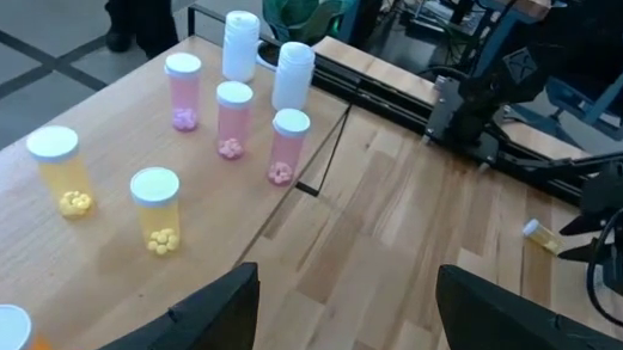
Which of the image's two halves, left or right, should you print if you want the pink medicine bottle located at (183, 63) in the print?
Left

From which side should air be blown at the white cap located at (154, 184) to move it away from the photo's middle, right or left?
Right

